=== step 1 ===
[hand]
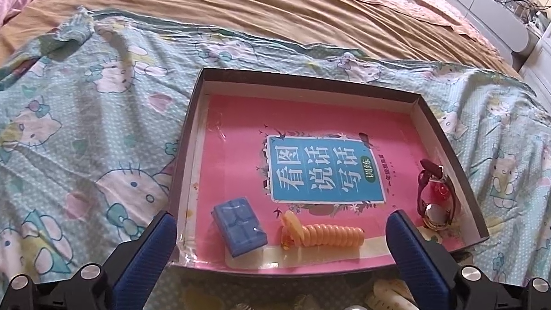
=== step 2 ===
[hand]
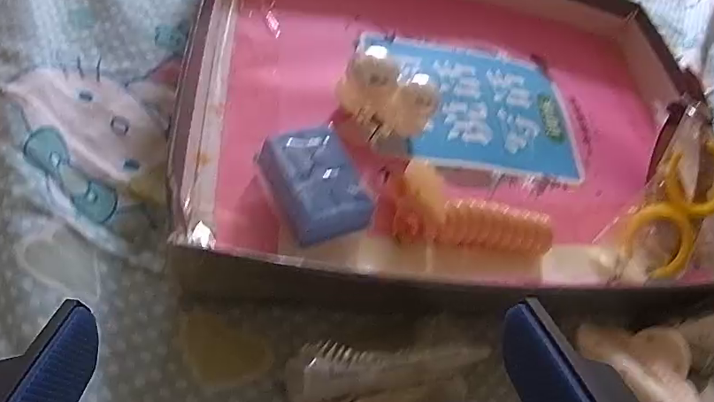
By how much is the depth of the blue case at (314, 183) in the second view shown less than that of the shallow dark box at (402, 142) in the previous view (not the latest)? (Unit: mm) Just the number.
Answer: 149
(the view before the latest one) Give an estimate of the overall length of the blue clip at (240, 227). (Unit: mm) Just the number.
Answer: 43
